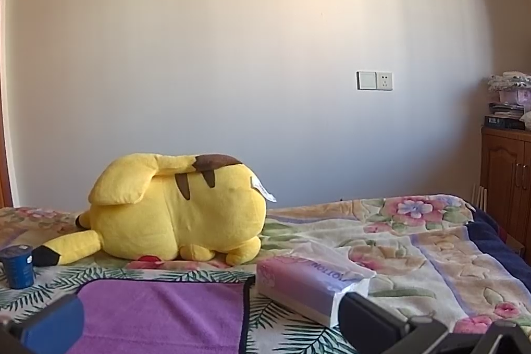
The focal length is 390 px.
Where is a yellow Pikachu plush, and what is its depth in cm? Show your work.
Pixel: (195, 208)
Edge pixels: (153, 154), (153, 255)
Span in the image = 255 - 154 = 101 px
Actual span ~ 21.5 cm
Distance = focal length * actual span / span in the image = 390 * 21.5 / 101 = 83.0 cm
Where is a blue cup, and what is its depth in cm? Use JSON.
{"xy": [15, 258], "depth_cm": 60.9}
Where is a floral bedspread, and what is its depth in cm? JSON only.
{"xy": [420, 253], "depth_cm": 73.3}
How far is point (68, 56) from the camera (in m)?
1.782
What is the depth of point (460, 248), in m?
0.746
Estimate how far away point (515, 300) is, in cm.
49.0
